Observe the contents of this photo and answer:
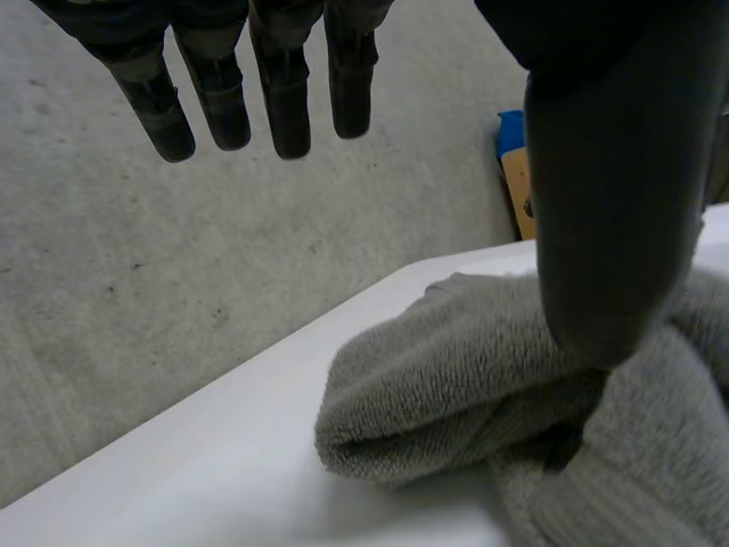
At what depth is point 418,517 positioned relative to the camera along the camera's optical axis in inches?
8.79

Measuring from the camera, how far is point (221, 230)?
611mm

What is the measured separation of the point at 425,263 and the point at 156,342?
0.509 metres

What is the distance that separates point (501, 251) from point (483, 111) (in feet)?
2.366

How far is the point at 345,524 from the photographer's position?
0.771 ft

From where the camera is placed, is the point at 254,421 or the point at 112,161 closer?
the point at 254,421

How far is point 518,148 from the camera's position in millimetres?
1269

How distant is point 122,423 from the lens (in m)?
0.486

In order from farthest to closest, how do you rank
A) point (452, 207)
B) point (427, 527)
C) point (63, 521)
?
point (452, 207)
point (63, 521)
point (427, 527)

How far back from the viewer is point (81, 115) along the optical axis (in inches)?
19.50

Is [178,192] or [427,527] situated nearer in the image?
[427,527]

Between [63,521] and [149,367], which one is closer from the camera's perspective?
[63,521]

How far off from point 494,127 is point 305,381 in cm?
115.1

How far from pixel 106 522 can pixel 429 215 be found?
2.733ft

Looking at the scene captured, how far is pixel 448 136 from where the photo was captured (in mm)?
1123

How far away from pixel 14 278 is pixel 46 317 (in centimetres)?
4.7

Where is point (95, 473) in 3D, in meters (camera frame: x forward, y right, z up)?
(0.409, -0.250, -0.181)

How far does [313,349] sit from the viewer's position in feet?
1.853

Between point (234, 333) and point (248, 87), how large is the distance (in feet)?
1.219

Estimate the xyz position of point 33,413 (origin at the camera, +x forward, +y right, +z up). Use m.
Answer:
(0.429, -0.322, -0.132)

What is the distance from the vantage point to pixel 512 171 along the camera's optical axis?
50.49 inches

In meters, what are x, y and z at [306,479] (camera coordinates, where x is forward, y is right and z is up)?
(0.287, -0.038, -0.130)

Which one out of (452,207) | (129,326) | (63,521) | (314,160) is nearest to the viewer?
(63,521)
